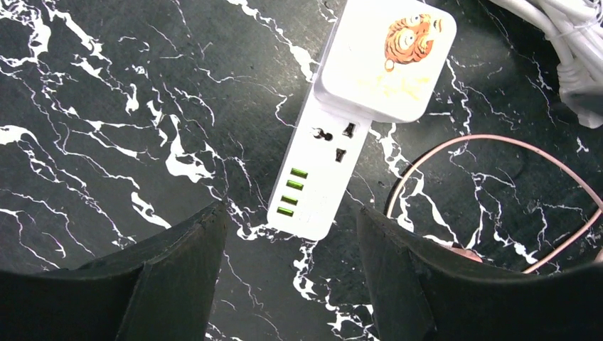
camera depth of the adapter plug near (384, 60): 0.15m
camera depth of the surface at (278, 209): 0.23m
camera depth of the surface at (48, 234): 0.26m
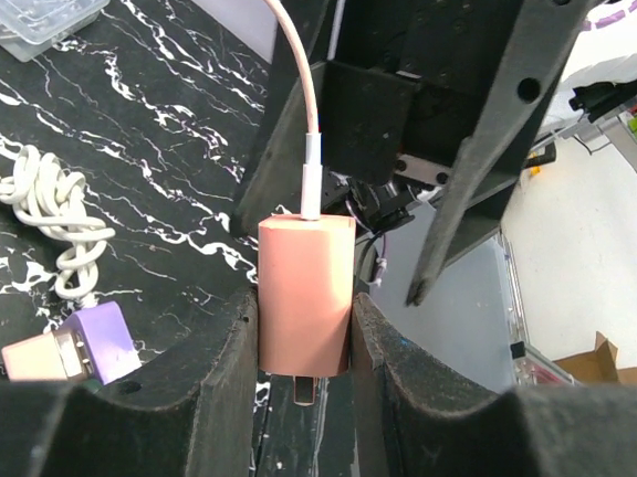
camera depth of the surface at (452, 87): 0.18m
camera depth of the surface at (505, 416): 0.04m
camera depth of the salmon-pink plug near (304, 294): 0.13m
